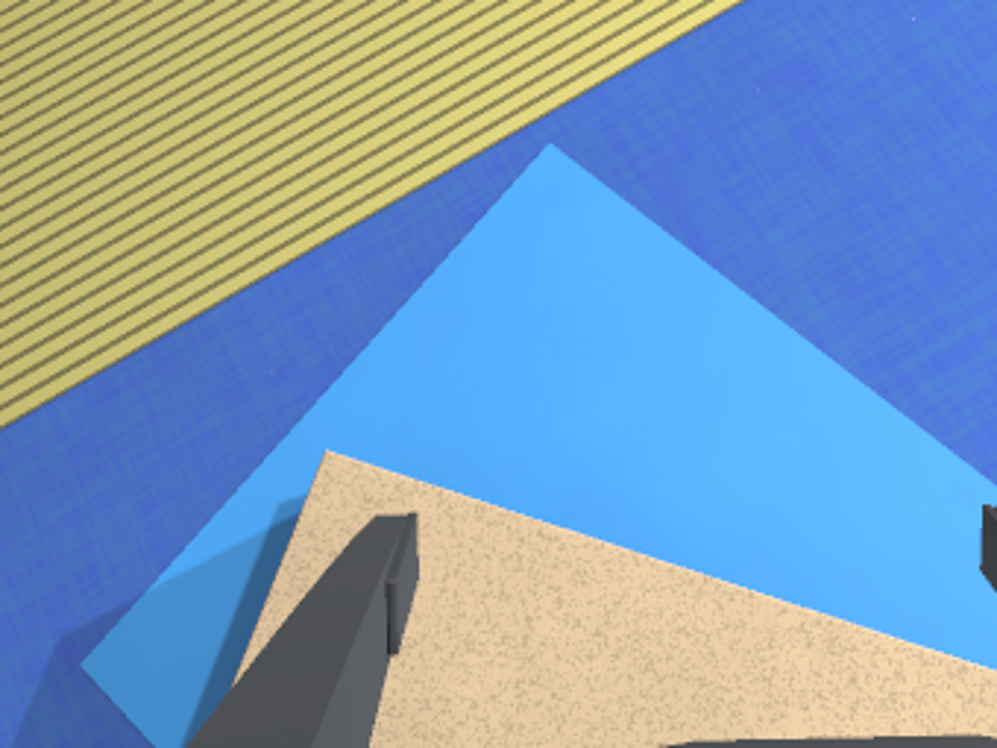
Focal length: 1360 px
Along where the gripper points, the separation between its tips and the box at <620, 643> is 24.3 centimeters.
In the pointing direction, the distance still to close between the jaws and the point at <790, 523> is 30.2 centimeters.
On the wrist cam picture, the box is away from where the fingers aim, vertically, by 13.3 centimeters down.
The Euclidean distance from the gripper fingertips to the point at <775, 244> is 36.0 centimeters.
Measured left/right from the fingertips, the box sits 0.3 centimeters to the left.
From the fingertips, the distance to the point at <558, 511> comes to 34.0 centimeters.
